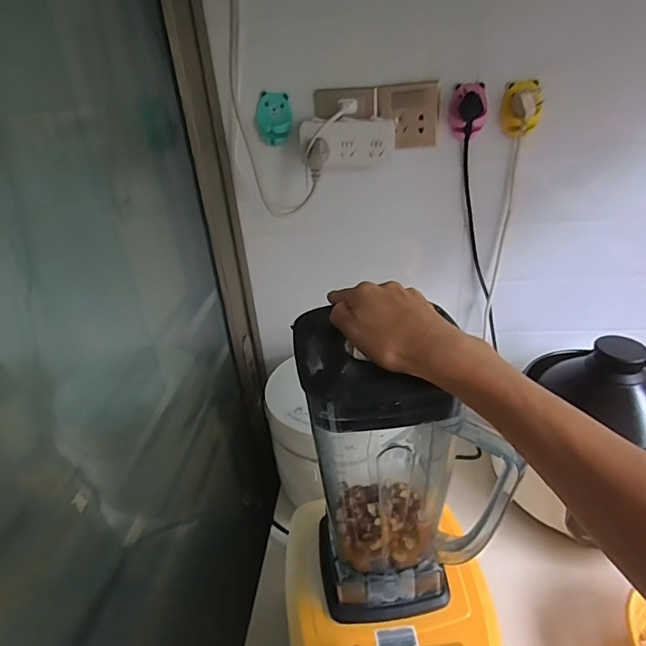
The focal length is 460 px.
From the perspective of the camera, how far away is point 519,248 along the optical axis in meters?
1.01

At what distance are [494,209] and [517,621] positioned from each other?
57.4cm

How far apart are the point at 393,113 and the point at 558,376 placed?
45.9 cm

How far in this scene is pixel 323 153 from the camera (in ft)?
2.12

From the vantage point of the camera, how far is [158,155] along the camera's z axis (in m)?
0.61

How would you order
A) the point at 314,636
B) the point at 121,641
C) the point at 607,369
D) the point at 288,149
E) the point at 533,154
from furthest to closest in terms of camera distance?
1. the point at 533,154
2. the point at 288,149
3. the point at 607,369
4. the point at 121,641
5. the point at 314,636

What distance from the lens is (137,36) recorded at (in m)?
0.55

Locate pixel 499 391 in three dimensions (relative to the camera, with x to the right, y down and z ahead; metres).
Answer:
(0.099, 0.038, 0.259)

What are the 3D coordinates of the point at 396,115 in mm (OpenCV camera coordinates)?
(104, -297, 660)

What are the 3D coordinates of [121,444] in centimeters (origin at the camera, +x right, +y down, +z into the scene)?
(-36.0, 21.7, 82.8)

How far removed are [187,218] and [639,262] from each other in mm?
821

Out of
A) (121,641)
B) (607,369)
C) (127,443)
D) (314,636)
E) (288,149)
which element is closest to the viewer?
(314,636)

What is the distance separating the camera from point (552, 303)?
3.321ft

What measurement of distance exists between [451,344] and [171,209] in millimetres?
494

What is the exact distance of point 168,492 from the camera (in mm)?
735

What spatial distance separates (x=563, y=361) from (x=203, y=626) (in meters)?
0.70

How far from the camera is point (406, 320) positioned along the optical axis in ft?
1.01

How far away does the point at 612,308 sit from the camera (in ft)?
3.08

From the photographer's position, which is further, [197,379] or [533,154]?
[533,154]

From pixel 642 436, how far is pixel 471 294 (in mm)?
320

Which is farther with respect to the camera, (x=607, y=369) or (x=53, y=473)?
(x=53, y=473)

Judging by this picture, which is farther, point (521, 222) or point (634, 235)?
point (521, 222)

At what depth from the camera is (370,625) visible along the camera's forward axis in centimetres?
45.4
